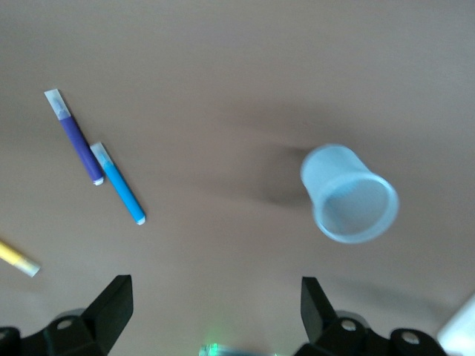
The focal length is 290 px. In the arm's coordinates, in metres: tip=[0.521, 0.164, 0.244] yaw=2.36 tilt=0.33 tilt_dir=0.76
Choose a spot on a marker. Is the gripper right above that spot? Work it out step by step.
Marker: pixel (70, 125)
Going straight down, the gripper lands at: (230, 145)
Offset right in the image ≈ -0.204 m
Offset up in the image ≈ 0.032 m
Image right, in the arm's axes = (cos(yaw), sin(yaw)) = (cos(2.36), sin(2.36)) = (-0.710, 0.704)
Image up, in the arm's axes = (-sin(yaw), cos(yaw)) = (-0.704, -0.710)
Move = offset right × image right + offset up × image up = -0.204 × (-0.710, 0.704) + 0.032 × (-0.704, -0.710) = (0.122, -0.166) m
New position = tip + move = (0.521, 0.164) + (0.122, -0.166) = (0.643, -0.002) m
Distance to move = √(0.122² + (-0.166)²) = 0.206 m
Lined up (within 0.02 m)? 0.206 ≥ 0.02, so no
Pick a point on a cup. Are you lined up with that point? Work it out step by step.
Cup: pixel (355, 202)
Going straight down, the gripper lands at: (230, 145)
Offset right in the image ≈ 0.165 m
Offset up in the image ≈ -0.070 m
Image right, in the arm's axes = (cos(yaw), sin(yaw)) = (cos(2.36), sin(2.36)) = (-0.710, 0.704)
Image up, in the arm's axes = (-sin(yaw), cos(yaw)) = (-0.704, -0.710)
Move = offset right × image right + offset up × image up = 0.165 × (-0.710, 0.704) + (-0.070) × (-0.704, -0.710) = (-0.068, 0.166) m
New position = tip + move = (0.521, 0.164) + (-0.068, 0.166) = (0.453, 0.330) m
Distance to move = √((-0.068)² + 0.166²) = 0.179 m
Lined up (within 0.02 m)? 0.179 ≥ 0.02, so no
